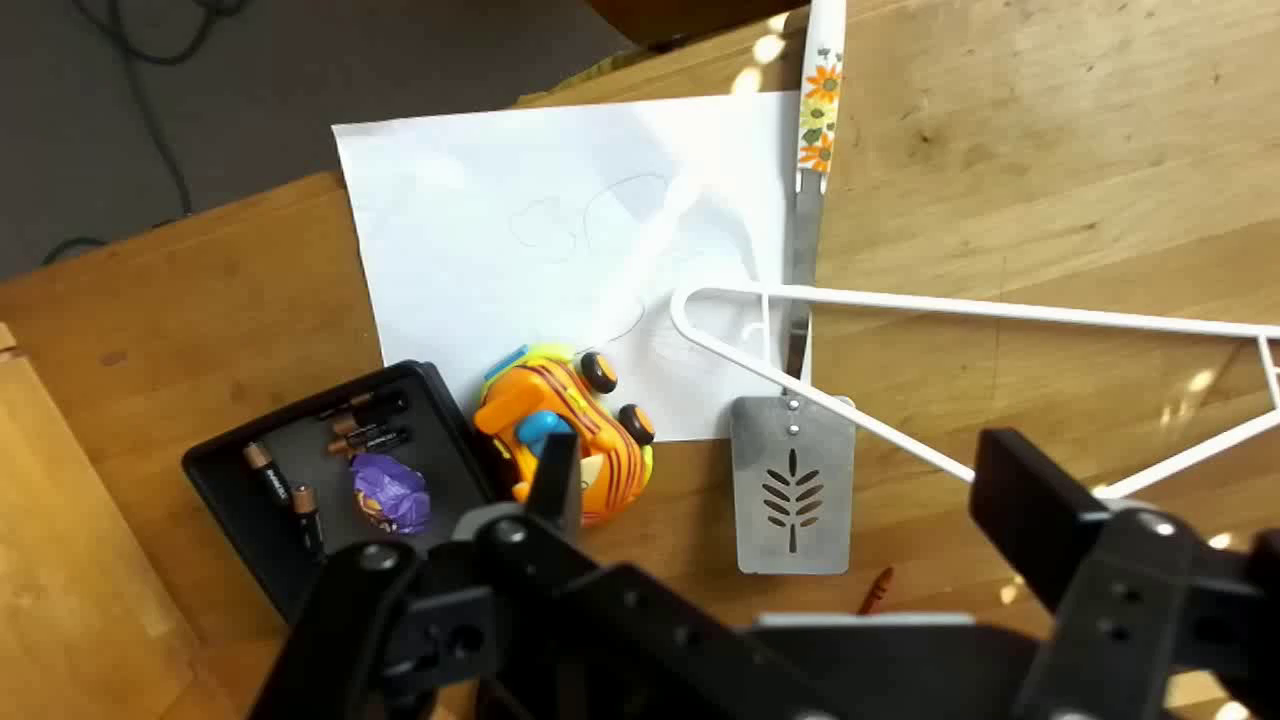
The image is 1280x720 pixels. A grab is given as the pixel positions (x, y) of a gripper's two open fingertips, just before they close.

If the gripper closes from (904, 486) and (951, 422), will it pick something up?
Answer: No

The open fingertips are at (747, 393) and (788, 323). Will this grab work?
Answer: Yes

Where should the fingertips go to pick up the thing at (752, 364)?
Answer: [[777, 410], [815, 345]]

